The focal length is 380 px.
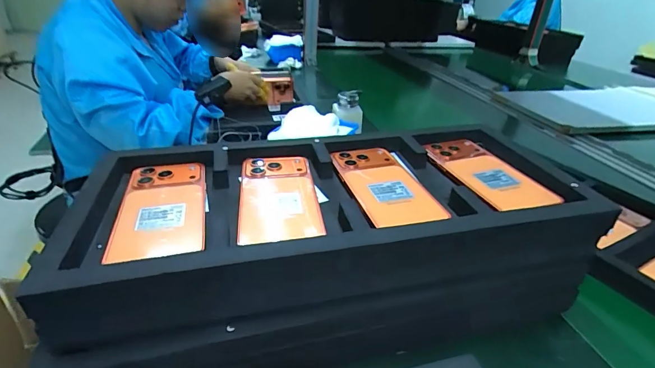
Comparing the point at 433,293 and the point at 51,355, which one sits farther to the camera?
the point at 433,293

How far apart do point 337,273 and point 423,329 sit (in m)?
0.11

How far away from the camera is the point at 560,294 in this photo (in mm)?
380

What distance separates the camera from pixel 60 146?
0.81 meters

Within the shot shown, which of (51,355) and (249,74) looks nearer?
(51,355)

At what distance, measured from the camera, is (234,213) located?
14.95 inches

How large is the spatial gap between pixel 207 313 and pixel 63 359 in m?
0.10

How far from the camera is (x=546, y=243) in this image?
0.35 meters

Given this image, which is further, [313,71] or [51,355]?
[313,71]

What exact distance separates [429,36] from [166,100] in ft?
5.72

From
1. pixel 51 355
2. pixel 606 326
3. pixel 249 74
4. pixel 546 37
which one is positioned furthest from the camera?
pixel 546 37

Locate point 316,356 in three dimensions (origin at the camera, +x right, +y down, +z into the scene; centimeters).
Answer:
(-0.9, 14.8, 32.9)

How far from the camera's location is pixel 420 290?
13.31 inches

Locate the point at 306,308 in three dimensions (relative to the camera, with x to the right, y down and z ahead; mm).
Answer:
(-17, 103, 314)

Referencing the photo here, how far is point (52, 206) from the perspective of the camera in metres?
0.99

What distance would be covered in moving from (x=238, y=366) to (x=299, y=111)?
46.7 centimetres

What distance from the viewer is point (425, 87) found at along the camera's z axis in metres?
1.68

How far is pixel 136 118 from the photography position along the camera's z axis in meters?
0.67

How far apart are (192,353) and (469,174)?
326 millimetres

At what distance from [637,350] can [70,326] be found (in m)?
0.56

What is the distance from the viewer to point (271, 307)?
1.010 feet

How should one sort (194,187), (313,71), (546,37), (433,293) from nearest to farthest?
(433,293) → (194,187) → (313,71) → (546,37)

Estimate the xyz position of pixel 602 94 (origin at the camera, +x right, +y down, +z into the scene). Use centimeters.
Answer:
(85.6, -27.9, 119.3)
